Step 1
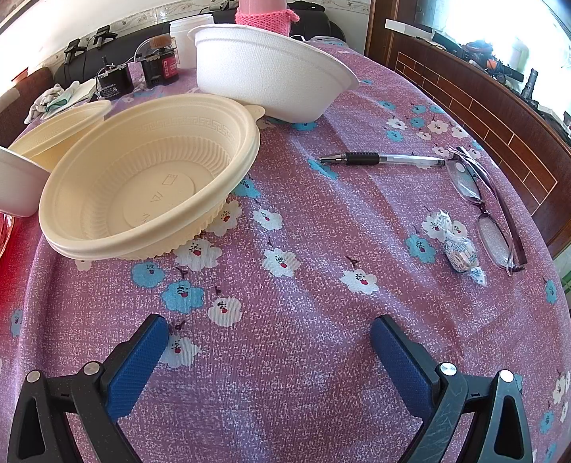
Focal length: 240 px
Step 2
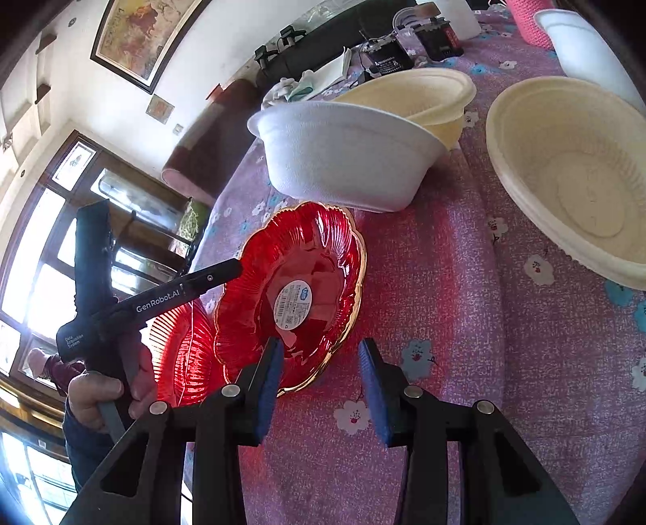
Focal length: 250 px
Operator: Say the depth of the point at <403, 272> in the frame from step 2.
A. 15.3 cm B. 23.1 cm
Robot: A
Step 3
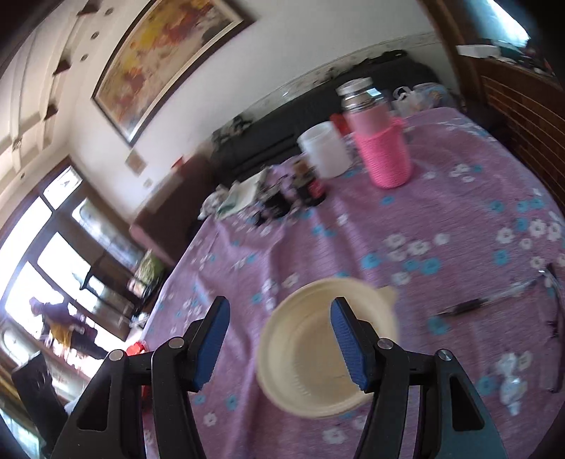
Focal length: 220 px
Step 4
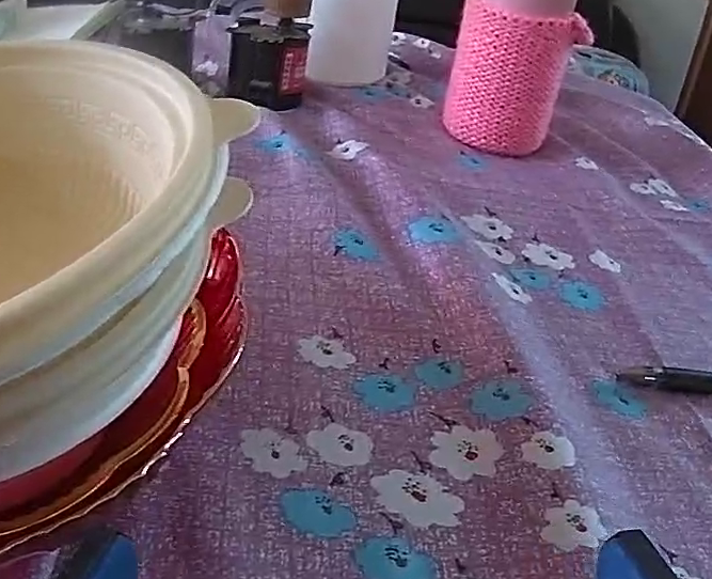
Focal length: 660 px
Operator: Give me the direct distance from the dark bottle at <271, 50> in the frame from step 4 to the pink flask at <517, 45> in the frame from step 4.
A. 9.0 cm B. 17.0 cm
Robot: B
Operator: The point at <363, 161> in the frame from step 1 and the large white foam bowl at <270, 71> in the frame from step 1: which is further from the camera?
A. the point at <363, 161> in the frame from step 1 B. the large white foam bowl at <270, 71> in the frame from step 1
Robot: A
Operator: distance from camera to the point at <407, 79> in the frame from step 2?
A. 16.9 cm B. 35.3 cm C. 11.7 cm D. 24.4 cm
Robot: A
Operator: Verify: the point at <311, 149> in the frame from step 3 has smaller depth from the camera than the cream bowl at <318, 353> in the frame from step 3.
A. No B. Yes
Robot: A
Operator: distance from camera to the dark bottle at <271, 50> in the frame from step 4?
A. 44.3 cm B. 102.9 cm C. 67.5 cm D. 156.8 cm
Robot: A
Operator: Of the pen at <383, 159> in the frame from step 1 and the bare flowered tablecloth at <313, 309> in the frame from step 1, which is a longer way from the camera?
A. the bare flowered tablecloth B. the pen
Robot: B
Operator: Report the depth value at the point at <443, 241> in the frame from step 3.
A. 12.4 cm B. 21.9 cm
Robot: B
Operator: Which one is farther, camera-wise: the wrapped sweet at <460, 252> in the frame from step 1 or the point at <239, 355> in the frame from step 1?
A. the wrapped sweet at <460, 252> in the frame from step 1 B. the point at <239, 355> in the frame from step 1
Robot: A
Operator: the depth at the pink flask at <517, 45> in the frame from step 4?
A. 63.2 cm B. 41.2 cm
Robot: B
